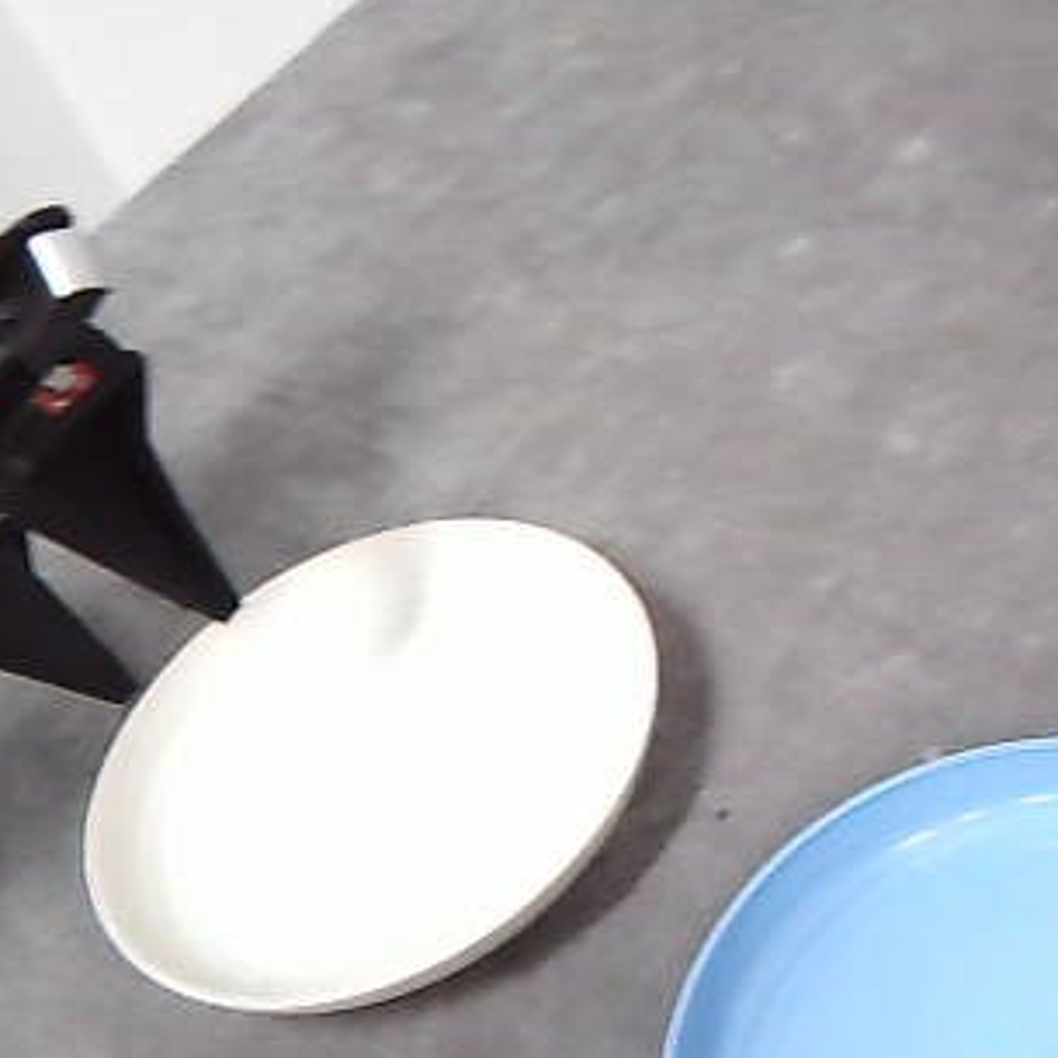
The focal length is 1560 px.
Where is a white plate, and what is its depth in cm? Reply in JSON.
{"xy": [376, 764], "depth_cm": 53.8}
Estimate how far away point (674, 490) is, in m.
0.585
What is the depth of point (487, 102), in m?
0.804
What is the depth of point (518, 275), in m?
0.699
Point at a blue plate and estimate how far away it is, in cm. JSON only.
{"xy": [979, 1045], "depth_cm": 40.7}
